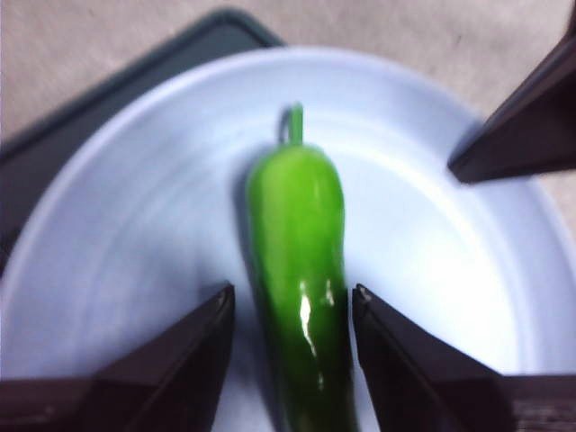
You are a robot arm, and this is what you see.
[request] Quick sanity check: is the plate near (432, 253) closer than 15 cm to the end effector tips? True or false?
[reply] true
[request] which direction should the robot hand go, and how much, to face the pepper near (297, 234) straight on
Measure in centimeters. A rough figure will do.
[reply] right by 0 cm, then up by 2 cm
